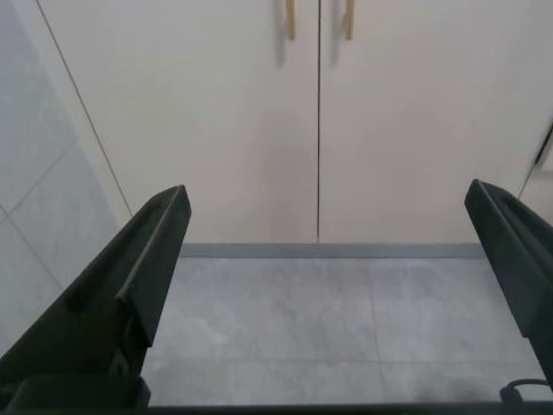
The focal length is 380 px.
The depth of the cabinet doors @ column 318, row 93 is 25 inches.
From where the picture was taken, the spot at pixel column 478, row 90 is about 24 inches away.
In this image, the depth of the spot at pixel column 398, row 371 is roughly 30 inches.
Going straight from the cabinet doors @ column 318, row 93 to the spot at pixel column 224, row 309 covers 22 inches.
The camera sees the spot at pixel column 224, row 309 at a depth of 36 inches.
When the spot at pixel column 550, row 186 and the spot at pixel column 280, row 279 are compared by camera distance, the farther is the spot at pixel column 280, row 279.
